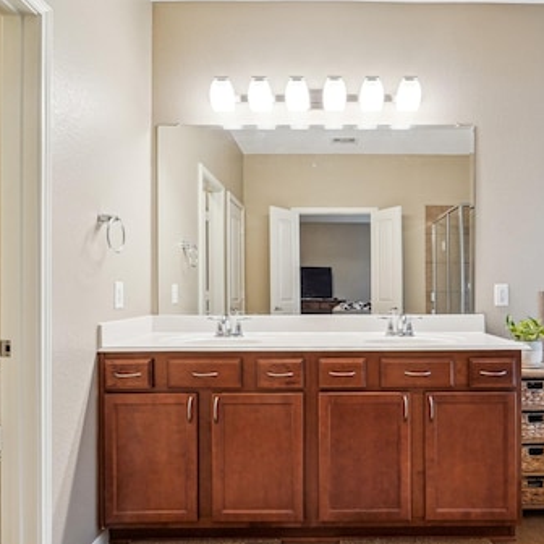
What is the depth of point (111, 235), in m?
2.353
